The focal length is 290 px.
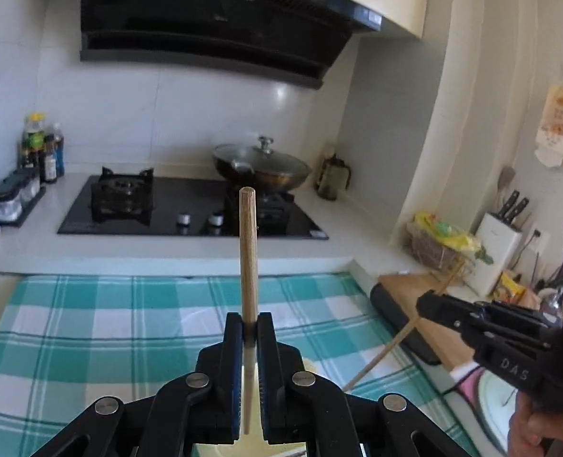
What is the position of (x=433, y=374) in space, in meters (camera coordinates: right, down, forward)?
(0.331, 0.297, 0.505)

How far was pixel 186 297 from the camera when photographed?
584 millimetres

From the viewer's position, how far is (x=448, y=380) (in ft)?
1.530

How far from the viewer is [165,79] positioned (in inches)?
35.53

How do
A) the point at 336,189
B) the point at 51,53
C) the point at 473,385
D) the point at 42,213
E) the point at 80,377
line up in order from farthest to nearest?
the point at 336,189
the point at 51,53
the point at 42,213
the point at 473,385
the point at 80,377

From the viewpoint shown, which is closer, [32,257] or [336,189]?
[32,257]

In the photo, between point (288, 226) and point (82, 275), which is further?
point (288, 226)

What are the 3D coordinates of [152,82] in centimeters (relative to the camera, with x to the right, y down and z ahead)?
(-44.4, -53.5, 88.7)

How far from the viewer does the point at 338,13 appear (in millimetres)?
692

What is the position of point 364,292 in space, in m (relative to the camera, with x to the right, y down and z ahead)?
(0.227, 0.169, 0.761)

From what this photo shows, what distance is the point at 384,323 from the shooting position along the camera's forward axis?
0.664m

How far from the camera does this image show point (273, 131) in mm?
1157

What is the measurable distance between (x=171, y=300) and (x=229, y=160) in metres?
0.419

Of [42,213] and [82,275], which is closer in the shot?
[82,275]

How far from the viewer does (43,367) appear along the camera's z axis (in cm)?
32.3

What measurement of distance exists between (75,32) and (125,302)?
95.4 centimetres

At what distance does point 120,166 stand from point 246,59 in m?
0.602

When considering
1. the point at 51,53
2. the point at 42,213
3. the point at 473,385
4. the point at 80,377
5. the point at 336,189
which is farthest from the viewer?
the point at 336,189

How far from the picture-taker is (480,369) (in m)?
0.478

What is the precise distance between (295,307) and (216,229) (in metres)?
0.290

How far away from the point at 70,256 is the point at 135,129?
61.8 centimetres

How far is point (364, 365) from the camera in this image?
536 mm

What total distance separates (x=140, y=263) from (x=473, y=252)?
3.213 feet
